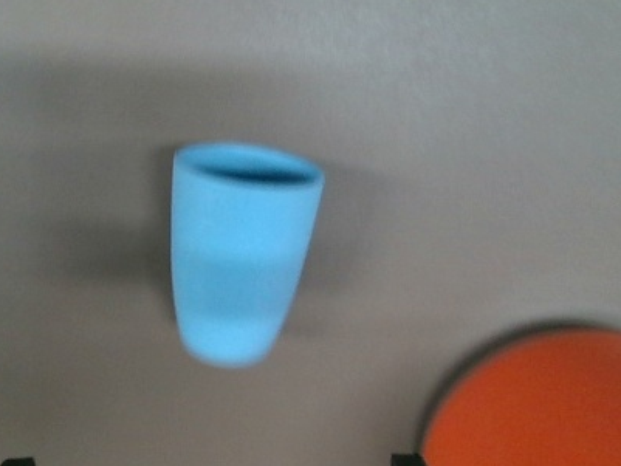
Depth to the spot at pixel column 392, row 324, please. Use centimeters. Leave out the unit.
37.4
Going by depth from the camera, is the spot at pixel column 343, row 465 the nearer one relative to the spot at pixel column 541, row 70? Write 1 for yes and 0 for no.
0
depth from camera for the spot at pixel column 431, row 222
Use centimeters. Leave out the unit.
35.8
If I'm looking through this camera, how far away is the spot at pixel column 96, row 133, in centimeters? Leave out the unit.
33.2
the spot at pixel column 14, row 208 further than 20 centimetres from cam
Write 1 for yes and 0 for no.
1
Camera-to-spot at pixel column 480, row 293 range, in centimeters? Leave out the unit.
37.2
